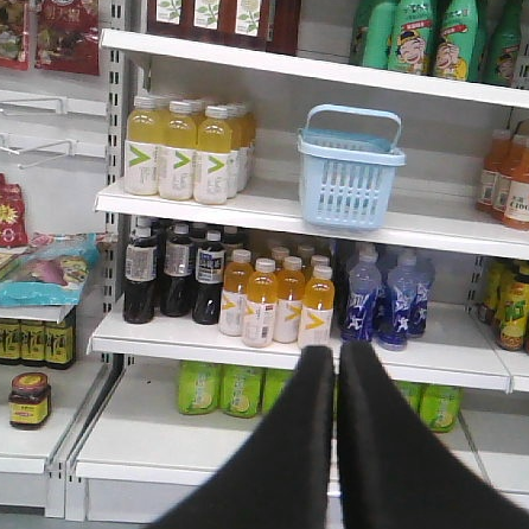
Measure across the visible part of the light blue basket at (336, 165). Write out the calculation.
Real size: about 16.8 cm
Opposite edges: (302, 162), (394, 172)
Apparent size = sqrt((394 - 302)^2 + (172 - 162)^2) = 93 px
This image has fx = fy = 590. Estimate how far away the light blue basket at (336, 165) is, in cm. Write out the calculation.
Depth = focal length * real size / apparent size = 590 * 16.8 / 93 = 106.6 cm
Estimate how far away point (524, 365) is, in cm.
131.0
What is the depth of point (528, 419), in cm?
156.2
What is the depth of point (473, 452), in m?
1.402
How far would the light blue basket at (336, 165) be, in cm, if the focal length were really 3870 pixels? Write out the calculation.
Depth = focal length * real size / apparent size = 3870 * 16.8 / 93 = 699.1 cm
